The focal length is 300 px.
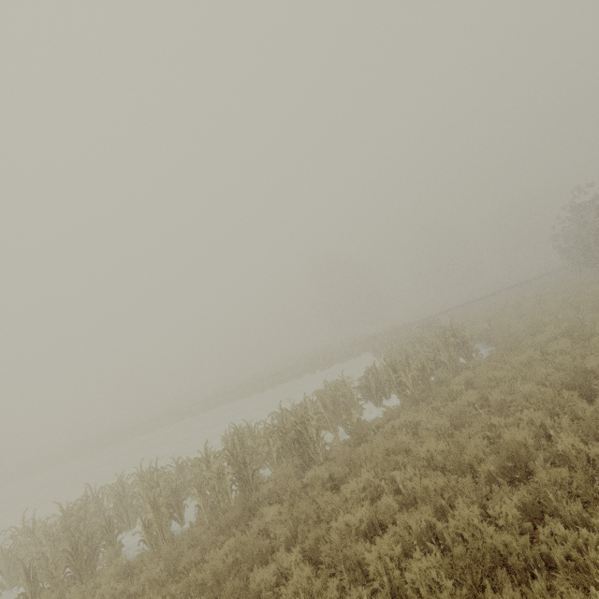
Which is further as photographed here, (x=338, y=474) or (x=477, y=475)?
(x=338, y=474)

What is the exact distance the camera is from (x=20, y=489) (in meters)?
30.3

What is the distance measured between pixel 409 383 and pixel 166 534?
8531 millimetres

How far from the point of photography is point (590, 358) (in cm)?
827

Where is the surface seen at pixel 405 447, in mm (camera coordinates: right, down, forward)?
(2692, 3759, 7590)

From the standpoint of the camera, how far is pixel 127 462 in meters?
24.3

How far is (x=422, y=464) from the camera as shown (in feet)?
21.6

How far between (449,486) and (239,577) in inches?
168

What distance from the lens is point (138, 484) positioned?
34.7 ft

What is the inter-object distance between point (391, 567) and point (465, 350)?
1209cm

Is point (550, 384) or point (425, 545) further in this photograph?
point (550, 384)

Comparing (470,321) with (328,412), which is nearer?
(328,412)

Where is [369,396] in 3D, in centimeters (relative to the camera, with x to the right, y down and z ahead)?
(300, 416, 1288)

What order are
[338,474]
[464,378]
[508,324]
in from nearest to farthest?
[338,474]
[464,378]
[508,324]

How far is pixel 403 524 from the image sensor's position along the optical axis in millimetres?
5160

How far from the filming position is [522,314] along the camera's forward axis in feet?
59.1

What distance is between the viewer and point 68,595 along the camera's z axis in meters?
6.27

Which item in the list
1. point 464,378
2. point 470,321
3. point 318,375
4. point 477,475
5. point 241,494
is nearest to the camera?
point 477,475

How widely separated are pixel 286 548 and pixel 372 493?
6.82 feet

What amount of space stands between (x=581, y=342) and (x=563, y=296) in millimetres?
10722

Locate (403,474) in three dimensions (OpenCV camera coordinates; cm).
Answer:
(223, 376, 641)
